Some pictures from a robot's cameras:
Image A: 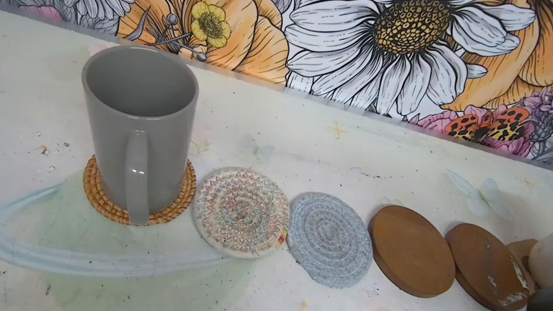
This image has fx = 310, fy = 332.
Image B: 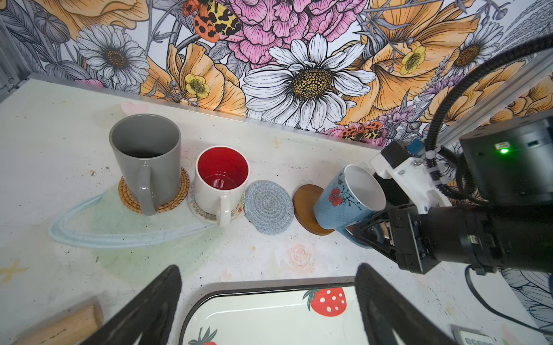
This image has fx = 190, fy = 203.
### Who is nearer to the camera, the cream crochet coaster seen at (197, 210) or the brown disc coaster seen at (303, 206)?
cream crochet coaster

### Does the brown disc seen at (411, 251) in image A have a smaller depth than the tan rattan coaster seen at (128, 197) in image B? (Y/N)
N

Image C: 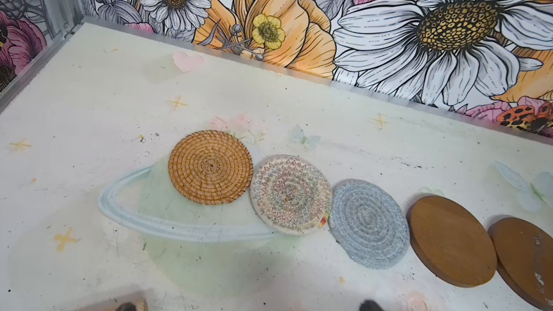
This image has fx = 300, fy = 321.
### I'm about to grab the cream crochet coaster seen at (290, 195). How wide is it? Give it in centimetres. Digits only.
10.4

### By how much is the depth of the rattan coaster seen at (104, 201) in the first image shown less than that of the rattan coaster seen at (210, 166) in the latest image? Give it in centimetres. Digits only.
8.5

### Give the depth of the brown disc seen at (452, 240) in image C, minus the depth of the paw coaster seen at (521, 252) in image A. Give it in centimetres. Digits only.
-6.1

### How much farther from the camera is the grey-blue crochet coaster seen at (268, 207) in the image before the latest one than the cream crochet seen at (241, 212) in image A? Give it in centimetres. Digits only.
5.5

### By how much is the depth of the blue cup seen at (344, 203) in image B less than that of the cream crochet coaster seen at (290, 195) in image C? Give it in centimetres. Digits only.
7.5

